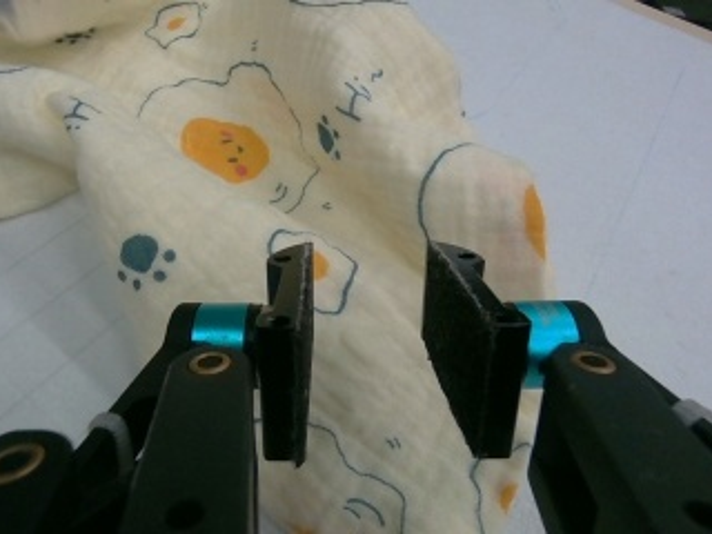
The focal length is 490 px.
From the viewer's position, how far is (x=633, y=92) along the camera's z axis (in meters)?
0.26

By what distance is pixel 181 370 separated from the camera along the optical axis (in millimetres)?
65

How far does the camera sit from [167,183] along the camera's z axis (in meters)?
0.13

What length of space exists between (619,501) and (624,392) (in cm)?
1.6

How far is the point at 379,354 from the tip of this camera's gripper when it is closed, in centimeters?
2.7

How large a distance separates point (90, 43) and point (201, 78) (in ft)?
0.15

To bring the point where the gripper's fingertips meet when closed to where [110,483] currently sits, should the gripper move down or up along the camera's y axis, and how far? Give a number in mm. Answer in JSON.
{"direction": "down", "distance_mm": 20}

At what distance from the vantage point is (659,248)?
0.20 meters

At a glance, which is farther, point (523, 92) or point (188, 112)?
point (523, 92)

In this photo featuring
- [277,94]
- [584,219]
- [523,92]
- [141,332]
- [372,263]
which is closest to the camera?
[141,332]

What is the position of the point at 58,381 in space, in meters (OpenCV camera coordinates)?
(-0.082, 0.032, 0.128)

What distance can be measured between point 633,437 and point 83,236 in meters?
0.16

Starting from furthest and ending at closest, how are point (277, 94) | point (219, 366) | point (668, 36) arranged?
point (668, 36) > point (277, 94) > point (219, 366)

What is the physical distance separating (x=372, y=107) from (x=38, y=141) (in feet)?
0.34

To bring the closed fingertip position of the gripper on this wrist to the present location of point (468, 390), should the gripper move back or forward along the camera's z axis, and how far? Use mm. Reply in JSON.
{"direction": "back", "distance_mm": 29}

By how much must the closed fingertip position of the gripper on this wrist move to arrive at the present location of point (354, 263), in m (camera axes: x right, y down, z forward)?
(-0.001, -0.007, 0.037)

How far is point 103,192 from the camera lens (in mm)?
123

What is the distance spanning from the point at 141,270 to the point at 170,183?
2.6cm

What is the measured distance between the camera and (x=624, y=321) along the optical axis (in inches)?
6.90

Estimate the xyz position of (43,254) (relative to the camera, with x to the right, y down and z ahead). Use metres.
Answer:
(-0.101, -0.004, 0.149)

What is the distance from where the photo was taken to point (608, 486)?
0.183ft

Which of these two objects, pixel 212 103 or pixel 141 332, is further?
pixel 212 103

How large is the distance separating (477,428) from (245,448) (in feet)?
0.14

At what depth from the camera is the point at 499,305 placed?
79 millimetres

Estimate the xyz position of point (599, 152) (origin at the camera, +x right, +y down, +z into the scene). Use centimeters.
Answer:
(11.1, -5.2, 22.9)

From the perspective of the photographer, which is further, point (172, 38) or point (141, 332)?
point (172, 38)

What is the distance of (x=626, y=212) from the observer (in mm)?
209
